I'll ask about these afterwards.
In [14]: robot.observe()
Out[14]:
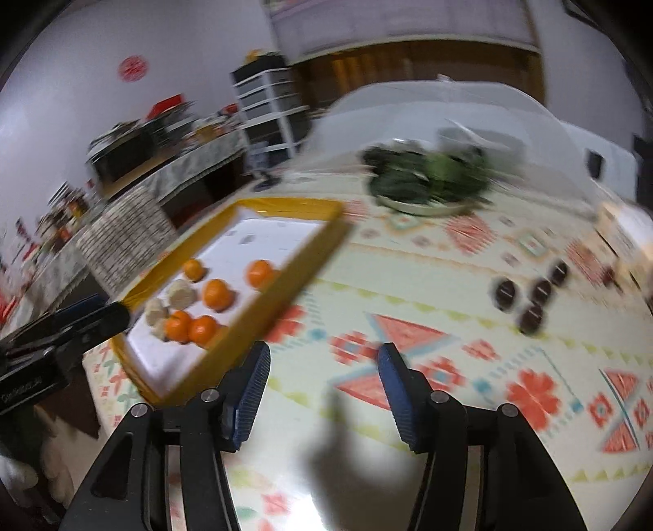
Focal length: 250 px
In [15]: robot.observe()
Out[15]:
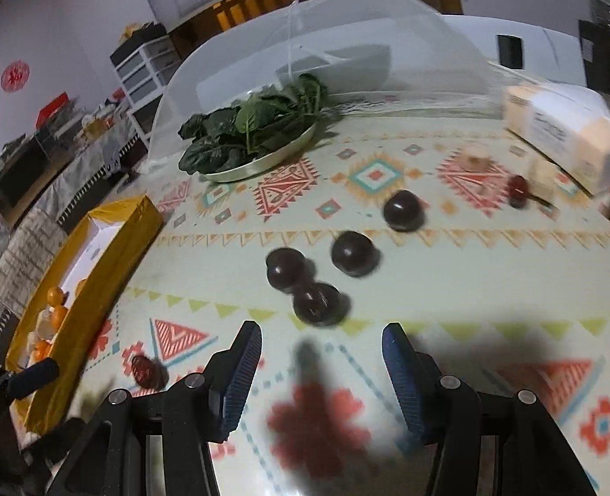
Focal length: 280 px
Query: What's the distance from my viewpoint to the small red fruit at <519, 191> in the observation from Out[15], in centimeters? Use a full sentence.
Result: The camera is separated from the small red fruit at <519, 191> in the observation from Out[15] by 15.3 centimetres.
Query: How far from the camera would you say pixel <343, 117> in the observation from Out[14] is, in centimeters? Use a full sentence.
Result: The distance between the camera and pixel <343, 117> in the observation from Out[14] comes out to 48.3 centimetres.
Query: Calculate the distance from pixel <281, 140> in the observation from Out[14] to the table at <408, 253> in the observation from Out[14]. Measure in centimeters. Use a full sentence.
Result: The distance from pixel <281, 140> in the observation from Out[14] to the table at <408, 253> in the observation from Out[14] is 141.3 centimetres.
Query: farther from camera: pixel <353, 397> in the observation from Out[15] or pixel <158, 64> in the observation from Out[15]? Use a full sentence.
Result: When pixel <353, 397> in the observation from Out[15] and pixel <158, 64> in the observation from Out[15] are compared by camera distance, the farther is pixel <158, 64> in the observation from Out[15].
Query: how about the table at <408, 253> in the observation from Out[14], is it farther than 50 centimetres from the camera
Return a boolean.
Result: false
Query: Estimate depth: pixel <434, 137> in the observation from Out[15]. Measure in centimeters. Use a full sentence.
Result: From the lens, pixel <434, 137> in the observation from Out[15] is about 25.6 centimetres away.
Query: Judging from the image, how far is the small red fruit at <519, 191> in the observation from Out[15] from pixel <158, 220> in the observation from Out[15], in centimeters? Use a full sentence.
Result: Pixel <158, 220> in the observation from Out[15] lies at a distance from the small red fruit at <519, 191> in the observation from Out[15] of about 36.8 centimetres.
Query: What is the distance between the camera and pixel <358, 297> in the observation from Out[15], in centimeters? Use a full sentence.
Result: Along the camera's viewing axis, pixel <358, 297> in the observation from Out[15] is 16.2 centimetres out.
